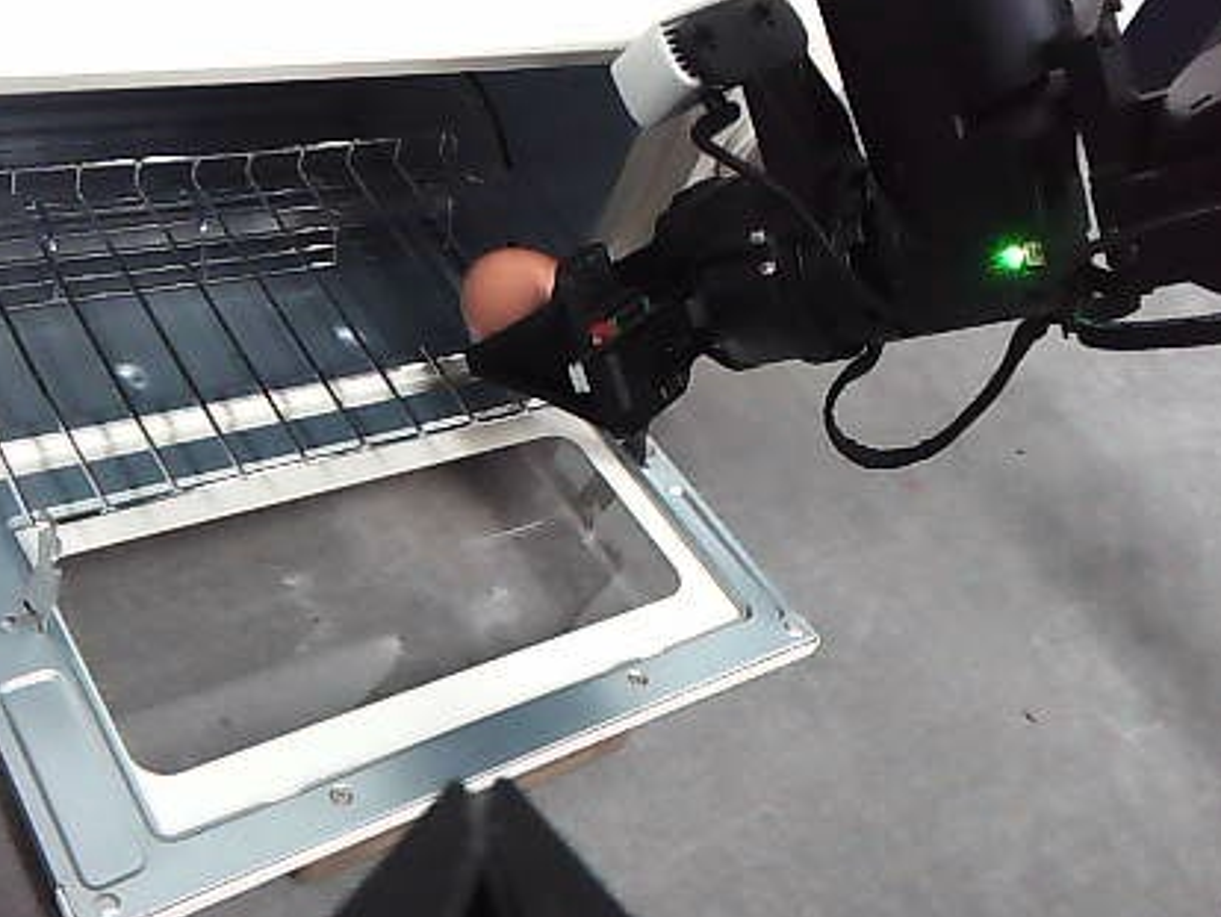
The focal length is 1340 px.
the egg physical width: 0.042 metres.
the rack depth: 0.567 metres.
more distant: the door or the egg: The egg.
